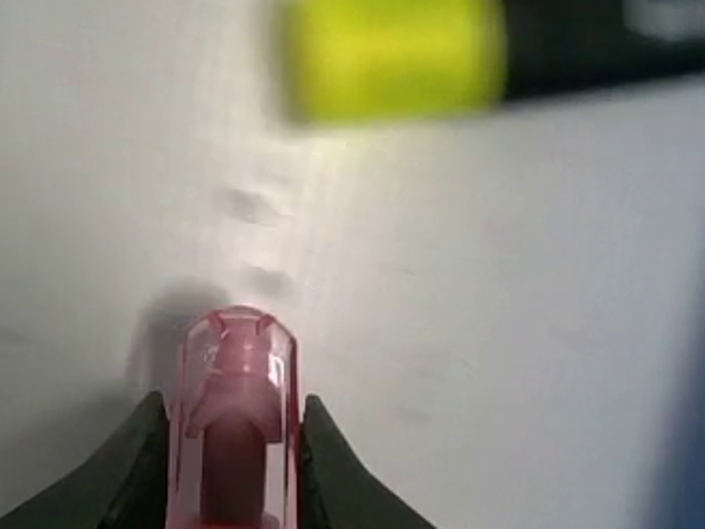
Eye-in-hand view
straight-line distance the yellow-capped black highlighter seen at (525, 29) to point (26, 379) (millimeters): 111
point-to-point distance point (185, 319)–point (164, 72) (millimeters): 45
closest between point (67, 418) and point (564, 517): point (67, 418)
